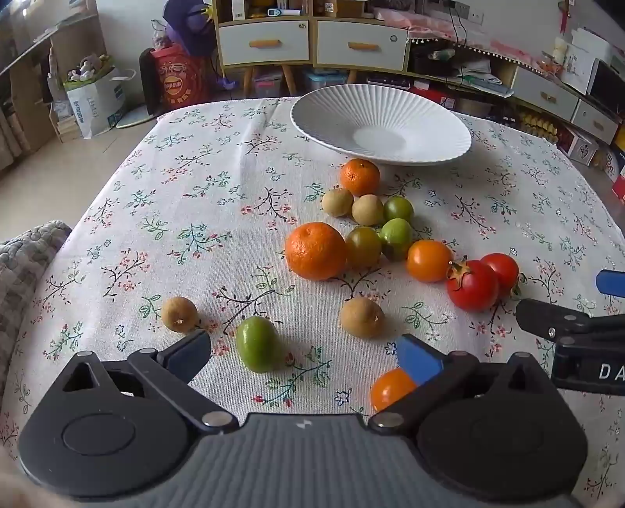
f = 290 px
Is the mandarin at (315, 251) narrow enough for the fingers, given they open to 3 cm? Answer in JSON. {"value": false}
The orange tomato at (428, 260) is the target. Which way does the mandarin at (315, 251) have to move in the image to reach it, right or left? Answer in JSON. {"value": "right"}
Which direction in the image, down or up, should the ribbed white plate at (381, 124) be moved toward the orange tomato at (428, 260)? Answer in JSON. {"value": "down"}
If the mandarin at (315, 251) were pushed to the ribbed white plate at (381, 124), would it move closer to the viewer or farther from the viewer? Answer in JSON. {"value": "farther"}
